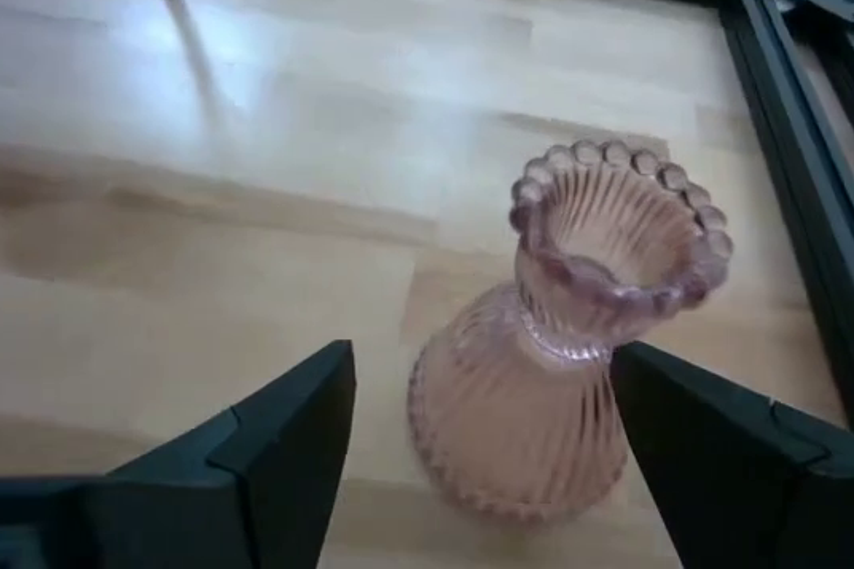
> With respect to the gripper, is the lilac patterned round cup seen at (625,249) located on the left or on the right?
right
